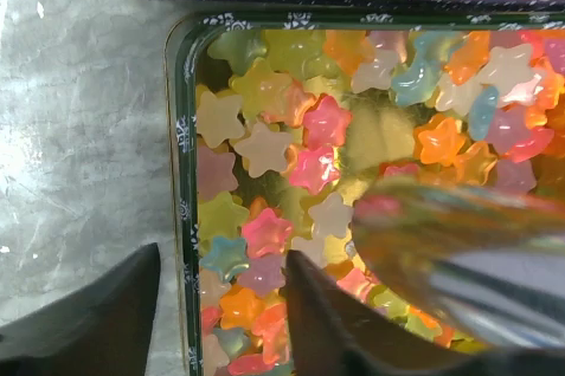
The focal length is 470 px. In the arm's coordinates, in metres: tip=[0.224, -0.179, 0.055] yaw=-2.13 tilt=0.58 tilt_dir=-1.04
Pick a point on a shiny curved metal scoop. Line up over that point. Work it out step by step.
Shiny curved metal scoop: pixel (503, 276)
Spot straight below the gripper: (199, 216)
Error right in the picture ≈ 0.084 m
Error up in the picture ≈ -0.003 m
Picture right, in the arm's axes = (cos(yaw), sin(yaw)) = (cos(-2.13), sin(-2.13)) = (-0.531, -0.848)
Picture up, in the arm's axes = (-sin(yaw), cos(yaw)) = (0.848, -0.531)
Move = error right * picture right + error up * picture up = 0.084 * (-0.531, -0.848) + (-0.003) * (0.848, -0.531) = (-0.047, -0.070) m
New position = tip + move = (0.224, -0.179) + (-0.047, -0.070) = (0.177, -0.249) m
Distance to move = sqrt((-0.047)^2 + (-0.070)^2) = 0.084 m
Lined up already (within 0.02 m)? 0.084 >= 0.02, so no
